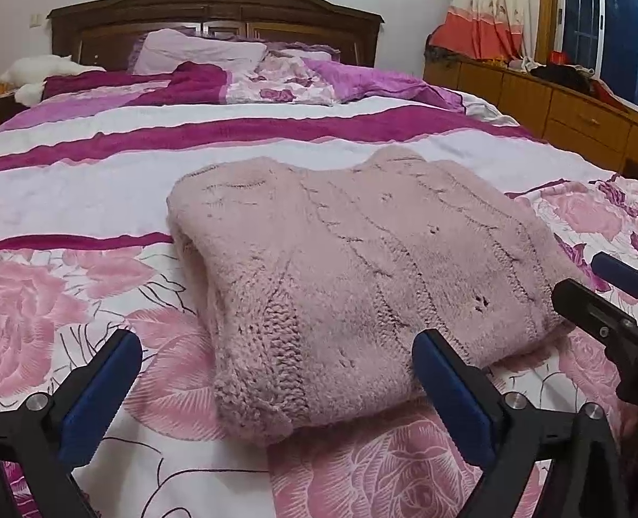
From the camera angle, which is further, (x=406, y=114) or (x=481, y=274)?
(x=406, y=114)

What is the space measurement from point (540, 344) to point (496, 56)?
234.0 centimetres

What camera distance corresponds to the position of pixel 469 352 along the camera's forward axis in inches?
5.12

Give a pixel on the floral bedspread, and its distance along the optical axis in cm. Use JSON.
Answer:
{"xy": [10, 322], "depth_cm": 11.2}

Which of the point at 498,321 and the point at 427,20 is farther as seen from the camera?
the point at 427,20

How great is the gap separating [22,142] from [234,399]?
714mm

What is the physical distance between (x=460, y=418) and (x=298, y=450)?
0.061 meters

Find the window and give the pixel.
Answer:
[612,23]

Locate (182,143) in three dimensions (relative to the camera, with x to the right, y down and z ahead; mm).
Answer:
(-179, -153, 388)

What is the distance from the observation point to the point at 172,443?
0.095 meters

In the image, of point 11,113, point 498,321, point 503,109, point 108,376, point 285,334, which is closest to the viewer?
point 108,376

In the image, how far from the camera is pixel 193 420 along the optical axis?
105 mm

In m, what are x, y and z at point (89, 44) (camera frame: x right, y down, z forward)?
(-1.231, -1.180, 1.169)

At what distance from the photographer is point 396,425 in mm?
120

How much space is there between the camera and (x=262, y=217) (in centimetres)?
16.1

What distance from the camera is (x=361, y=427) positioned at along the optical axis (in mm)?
117

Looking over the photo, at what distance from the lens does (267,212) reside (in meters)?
0.169

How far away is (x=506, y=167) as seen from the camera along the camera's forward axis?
40.8 cm

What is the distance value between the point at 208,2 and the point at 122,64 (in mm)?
617
